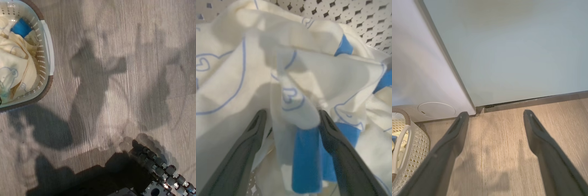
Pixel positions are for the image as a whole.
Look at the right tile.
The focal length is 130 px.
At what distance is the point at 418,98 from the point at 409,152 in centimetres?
13.5

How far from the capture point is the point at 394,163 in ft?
0.92

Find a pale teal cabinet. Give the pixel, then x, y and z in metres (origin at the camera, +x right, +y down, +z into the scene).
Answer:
[526,49], at (0.070, -0.092, 0.248)

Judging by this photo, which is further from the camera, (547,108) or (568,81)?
(547,108)

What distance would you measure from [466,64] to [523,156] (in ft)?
1.01

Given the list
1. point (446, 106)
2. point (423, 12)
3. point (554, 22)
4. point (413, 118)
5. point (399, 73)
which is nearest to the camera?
point (423, 12)

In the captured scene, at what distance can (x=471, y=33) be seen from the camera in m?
0.21

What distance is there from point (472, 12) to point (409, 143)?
327 millimetres

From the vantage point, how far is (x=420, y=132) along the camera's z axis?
417 mm

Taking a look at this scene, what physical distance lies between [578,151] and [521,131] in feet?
0.57

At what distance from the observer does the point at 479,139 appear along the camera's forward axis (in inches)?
17.27

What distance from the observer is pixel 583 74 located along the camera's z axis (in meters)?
0.32

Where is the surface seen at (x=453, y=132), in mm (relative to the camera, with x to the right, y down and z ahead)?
(-22, 21, 83)

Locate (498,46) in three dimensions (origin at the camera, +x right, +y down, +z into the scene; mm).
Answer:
(15, -93, 238)

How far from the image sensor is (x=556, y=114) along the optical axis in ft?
1.49

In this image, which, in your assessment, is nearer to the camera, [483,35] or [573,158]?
[483,35]

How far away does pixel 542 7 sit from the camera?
18.7 cm

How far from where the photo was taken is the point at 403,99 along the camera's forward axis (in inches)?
14.03
